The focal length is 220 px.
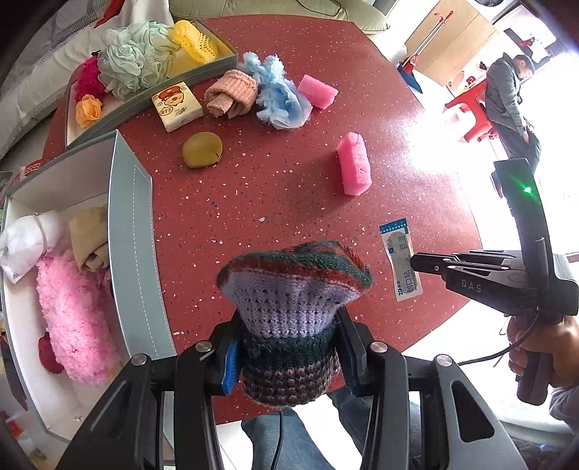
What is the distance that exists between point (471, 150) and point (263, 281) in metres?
2.113

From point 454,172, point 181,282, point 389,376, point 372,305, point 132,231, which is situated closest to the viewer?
point 389,376

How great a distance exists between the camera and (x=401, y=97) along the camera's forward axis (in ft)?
1.123

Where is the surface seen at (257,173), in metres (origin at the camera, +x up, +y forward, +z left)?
(0.087, 0.252, 0.041)

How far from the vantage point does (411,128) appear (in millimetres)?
329

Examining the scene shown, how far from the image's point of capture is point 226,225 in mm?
236

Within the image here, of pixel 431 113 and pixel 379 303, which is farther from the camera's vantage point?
pixel 431 113

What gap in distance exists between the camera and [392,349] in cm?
7.4

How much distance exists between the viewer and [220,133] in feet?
0.818

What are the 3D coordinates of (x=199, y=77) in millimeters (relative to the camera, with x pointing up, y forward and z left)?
(254, 240, 137)

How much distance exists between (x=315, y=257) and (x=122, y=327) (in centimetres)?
13.5

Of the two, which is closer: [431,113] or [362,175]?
[362,175]

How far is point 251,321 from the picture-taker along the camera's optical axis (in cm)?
8.3

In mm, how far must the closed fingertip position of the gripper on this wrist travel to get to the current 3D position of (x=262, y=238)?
124

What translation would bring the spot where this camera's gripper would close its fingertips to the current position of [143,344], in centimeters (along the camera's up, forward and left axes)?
(-4.0, 0.2, 11.4)

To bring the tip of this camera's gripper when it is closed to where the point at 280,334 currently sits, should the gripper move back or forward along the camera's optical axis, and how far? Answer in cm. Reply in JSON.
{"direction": "back", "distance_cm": 5.1}

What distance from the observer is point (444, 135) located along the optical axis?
48.20 inches

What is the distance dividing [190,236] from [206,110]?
18.1 cm

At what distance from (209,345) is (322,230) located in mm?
202

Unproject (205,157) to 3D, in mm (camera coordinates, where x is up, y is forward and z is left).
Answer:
(105, 232, 101)

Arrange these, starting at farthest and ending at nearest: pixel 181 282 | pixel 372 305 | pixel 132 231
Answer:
pixel 372 305, pixel 181 282, pixel 132 231

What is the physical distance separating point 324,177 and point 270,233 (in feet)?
0.328

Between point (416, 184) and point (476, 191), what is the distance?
152.2cm

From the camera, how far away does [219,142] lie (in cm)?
23.8

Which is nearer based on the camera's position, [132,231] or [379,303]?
[132,231]

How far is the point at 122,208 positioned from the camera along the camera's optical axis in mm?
142

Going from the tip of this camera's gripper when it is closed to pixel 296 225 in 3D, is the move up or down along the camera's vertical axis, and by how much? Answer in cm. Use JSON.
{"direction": "up", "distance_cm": 5.9}
